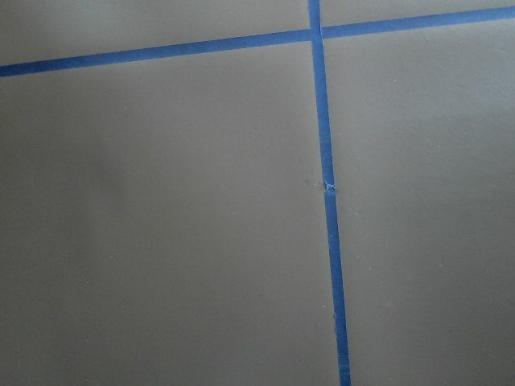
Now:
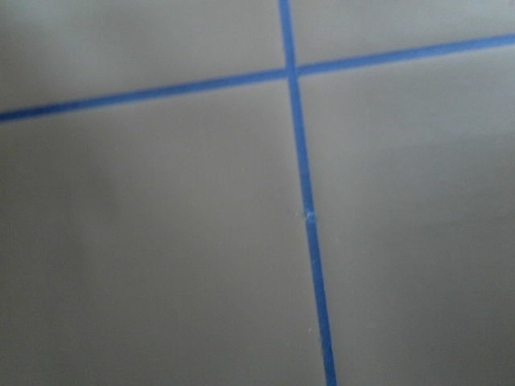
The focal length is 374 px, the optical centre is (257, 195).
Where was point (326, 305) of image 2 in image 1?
[342, 281]
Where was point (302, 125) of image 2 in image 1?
[325, 91]
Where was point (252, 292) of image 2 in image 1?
[265, 266]
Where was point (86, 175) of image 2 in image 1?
[91, 137]
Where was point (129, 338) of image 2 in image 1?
[135, 311]
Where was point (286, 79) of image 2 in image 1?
[310, 40]
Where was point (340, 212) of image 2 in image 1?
[361, 185]
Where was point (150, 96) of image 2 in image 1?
[163, 53]
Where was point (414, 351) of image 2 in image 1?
[430, 330]
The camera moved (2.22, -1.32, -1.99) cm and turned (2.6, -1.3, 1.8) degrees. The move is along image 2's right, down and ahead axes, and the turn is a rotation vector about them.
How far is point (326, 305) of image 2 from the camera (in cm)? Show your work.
In image 1: (342, 281)
Lens distortion: small
With the camera's turn undone = (342, 281) rotated by (-2.6, 1.3, -1.8) degrees = (355, 297)
Shift in x = 355 - 326 = 29 px
Pixels from centre = 355 - 257 = 98 px
Depth = (focal length * move right - pixels from centre * move ahead) / shift = (374 * 2.22 - 98 * (-1.99)) / 29 = (830.28 - (-195.02)) / 29 = 1025.3 / 29 = 35.4 cm
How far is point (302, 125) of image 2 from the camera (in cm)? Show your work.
In image 1: (325, 91)
Lens distortion: small
With the camera's turn undone = (325, 91) rotated by (-2.6, 1.3, -1.8) degrees = (330, 106)
Shift in x = 330 - 302 = 28 px
Pixels from centre = 330 - 257 = 73 px
Depth = (focal length * move right - pixels from centre * move ahead) / shift = (374 * 2.22 - 73 * (-1.99)) / 28 = (830.28 - (-145.27)) / 28 = 975.55 / 28 = 34.8 cm
